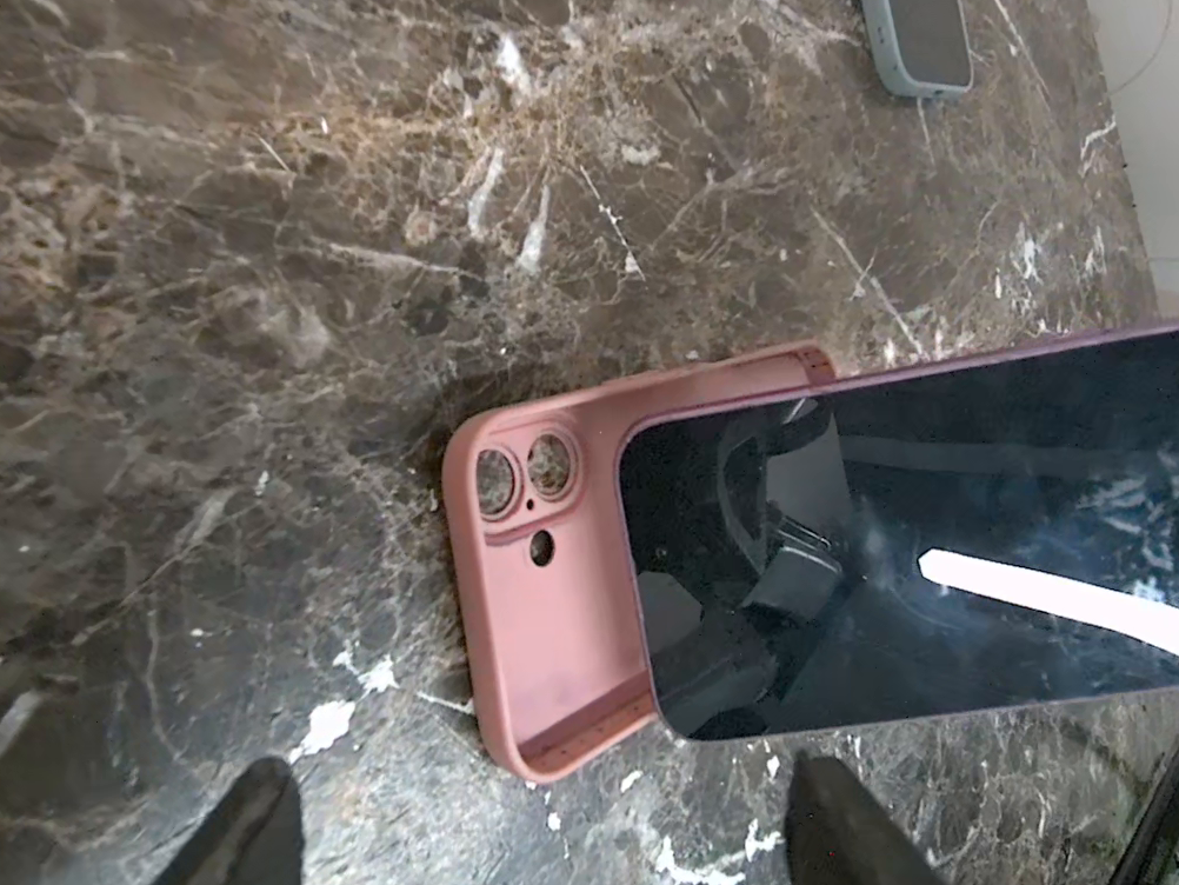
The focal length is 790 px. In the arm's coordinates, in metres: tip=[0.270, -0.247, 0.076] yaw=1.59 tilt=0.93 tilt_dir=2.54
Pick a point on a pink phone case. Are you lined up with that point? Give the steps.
Pink phone case: at (543, 559)
Going straight down, the gripper lands at: (307, 729)
Error right in the image ≈ 0.055 m
Error up in the image ≈ 0.028 m
Image right, in the arm's axes = (cos(yaw), sin(yaw)) = (cos(1.59), sin(1.59)) = (-0.019, 1.000)
Image up, in the arm's axes = (-sin(yaw), cos(yaw)) = (-1.000, -0.019)
Move = error right × image right + error up × image up = 0.055 × (-0.019, 1.000) + 0.028 × (-1.000, -0.019) = (-0.029, 0.054) m
Goal = tip + move = (0.270, -0.247) + (-0.029, 0.054) = (0.241, -0.193) m
Length of the move = √((-0.029)² + 0.054²) = 0.061 m
Lined up (within 0.02 m)? 0.061 ≥ 0.02, so no
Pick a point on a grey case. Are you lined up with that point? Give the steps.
Grey case: at (903, 84)
Going straight down, the gripper lands at: (307, 729)
Error right in the image ≈ 0.232 m
Error up in the image ≈ 0.207 m
Image right, in the arm's axes = (cos(yaw), sin(yaw)) = (cos(1.59), sin(1.59)) = (-0.019, 1.000)
Image up, in the arm's axes = (-sin(yaw), cos(yaw)) = (-1.000, -0.019)
Move = error right × image right + error up × image up = 0.232 × (-0.019, 1.000) + 0.207 × (-1.000, -0.019) = (-0.211, 0.228) m
Goal = tip + move = (0.270, -0.247) + (-0.211, 0.228) = (0.059, -0.019) m
Length of the move = √((-0.211)² + 0.228²) = 0.311 m
Lined up (within 0.02 m)? 0.311 ≥ 0.02, so no
